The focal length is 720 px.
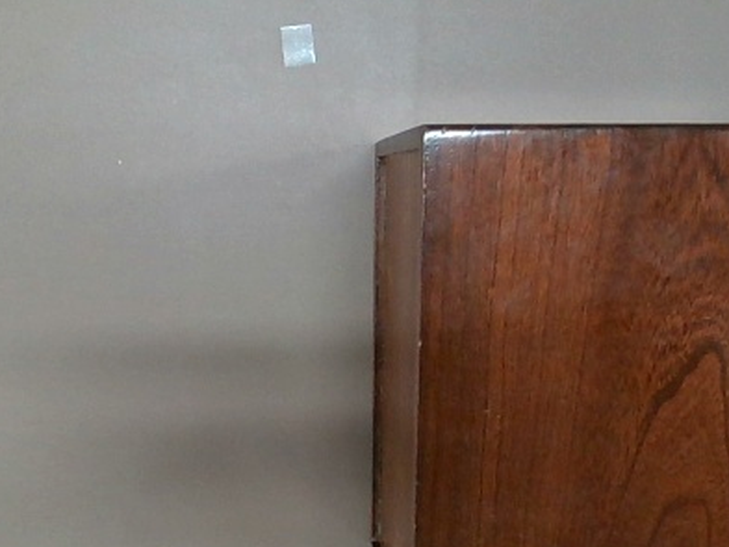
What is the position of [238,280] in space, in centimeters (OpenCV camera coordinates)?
(-10.3, 0.6, 57.8)

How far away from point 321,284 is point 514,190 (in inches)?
9.47

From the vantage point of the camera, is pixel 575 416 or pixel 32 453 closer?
pixel 575 416

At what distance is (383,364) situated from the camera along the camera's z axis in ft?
1.760

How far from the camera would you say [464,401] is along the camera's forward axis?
39.0 cm

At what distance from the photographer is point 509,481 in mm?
399

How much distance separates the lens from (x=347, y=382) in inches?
23.55

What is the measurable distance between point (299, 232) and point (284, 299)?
0.056 m

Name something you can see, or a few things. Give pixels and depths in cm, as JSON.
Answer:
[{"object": "box", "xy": [637, 412], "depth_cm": 40.3}, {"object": "bare table", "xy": [17, 318], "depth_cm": 56.0}]

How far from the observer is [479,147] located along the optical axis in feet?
1.226

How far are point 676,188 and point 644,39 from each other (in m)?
0.252

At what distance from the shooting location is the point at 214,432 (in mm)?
590

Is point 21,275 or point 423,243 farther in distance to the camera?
point 21,275

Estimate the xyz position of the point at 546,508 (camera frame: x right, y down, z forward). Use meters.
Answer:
(0.099, 0.130, 0.404)

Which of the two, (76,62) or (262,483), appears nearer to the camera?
(76,62)

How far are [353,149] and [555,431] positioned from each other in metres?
0.279

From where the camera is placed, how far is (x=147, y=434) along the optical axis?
1.914 feet

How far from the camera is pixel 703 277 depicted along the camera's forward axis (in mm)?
397
